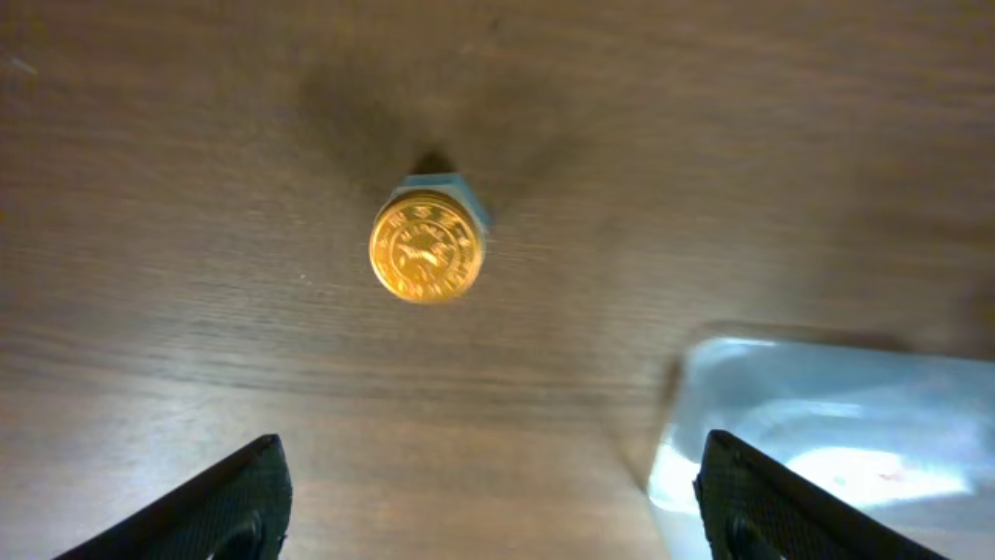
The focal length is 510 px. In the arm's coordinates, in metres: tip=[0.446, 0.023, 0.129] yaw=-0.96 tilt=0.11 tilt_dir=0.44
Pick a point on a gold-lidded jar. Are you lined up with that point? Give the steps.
Gold-lidded jar: at (429, 224)
Spot straight below the gripper: (493, 250)
Error right in the picture ≈ -0.021 m
Error up in the picture ≈ 0.024 m
Picture right, in the arm's axes = (cos(yaw), sin(yaw)) = (cos(-0.96), sin(-0.96)) = (0.574, -0.819)
Picture up, in the arm's axes = (-sin(yaw), cos(yaw)) = (0.819, 0.574)
Move = error right × picture right + error up × picture up = -0.021 × (0.574, -0.819) + 0.024 × (0.819, 0.574) = (0.008, 0.031) m
Goal = tip + move = (0.446, 0.023) + (0.008, 0.031) = (0.454, 0.054) m
Distance to move = √(0.008² + 0.031²) = 0.032 m
Lined up (within 0.02 m)? 0.032 ≥ 0.02, so no
